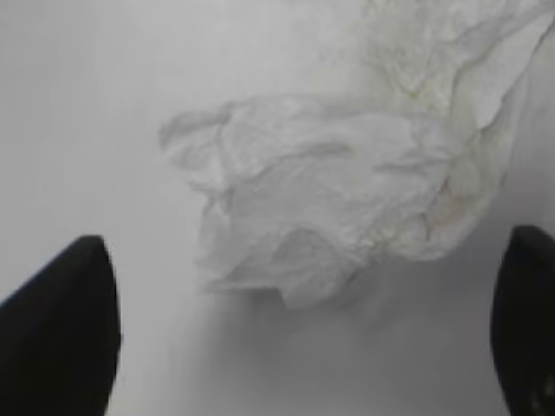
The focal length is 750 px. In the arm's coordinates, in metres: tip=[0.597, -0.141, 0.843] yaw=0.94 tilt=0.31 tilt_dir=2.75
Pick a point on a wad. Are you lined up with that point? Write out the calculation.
Wad: pixel (358, 175)
Where the gripper would land: (321, 215)
Offset right in the image ≈ 0.009 m
Offset up in the image ≈ 0.009 m
Image right, in the arm's axes = (cos(yaw), sin(yaw)) = (cos(0.94), sin(0.94)) = (0.590, 0.808)
Image up, in the arm's axes = (-sin(yaw), cos(yaw)) = (-0.808, 0.590)
Move = offset right × image right + offset up × image up = 0.009 × (0.590, 0.808) + 0.009 × (-0.808, 0.590) = (-0.002, 0.013) m
New position = tip + move = (0.597, -0.141) + (-0.002, 0.013) = (0.595, -0.128) m
Length of the move = √((-0.002)² + 0.013²) = 0.013 m
Lined up (within 0.02 m)? 0.013 < 0.02, so yes
